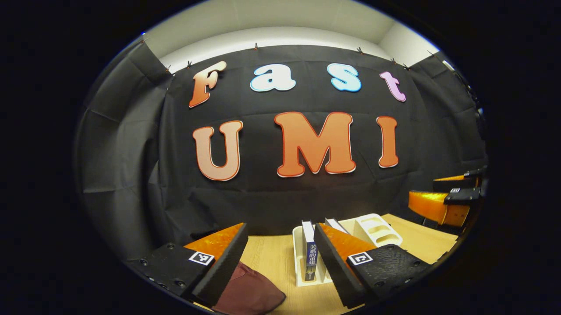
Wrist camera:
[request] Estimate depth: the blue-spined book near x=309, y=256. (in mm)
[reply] 283 mm
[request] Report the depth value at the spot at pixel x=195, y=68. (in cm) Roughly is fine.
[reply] 66 cm
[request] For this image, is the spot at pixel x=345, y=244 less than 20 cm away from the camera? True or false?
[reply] true
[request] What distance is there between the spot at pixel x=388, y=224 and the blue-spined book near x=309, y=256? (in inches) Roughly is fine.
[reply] 14 in
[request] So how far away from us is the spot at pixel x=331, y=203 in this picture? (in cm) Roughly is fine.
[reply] 64 cm
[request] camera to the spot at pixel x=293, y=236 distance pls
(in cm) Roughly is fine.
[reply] 43 cm
